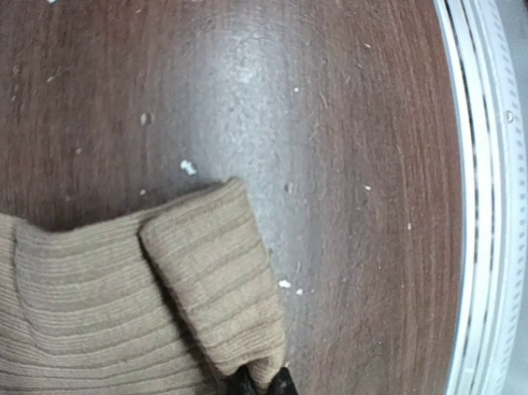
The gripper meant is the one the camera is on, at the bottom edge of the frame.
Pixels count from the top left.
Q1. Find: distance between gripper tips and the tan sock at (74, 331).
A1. about 6 centimetres

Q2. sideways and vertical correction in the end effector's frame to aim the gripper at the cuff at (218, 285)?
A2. left 1 centimetre, up 4 centimetres

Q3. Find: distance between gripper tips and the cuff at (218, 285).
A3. about 4 centimetres

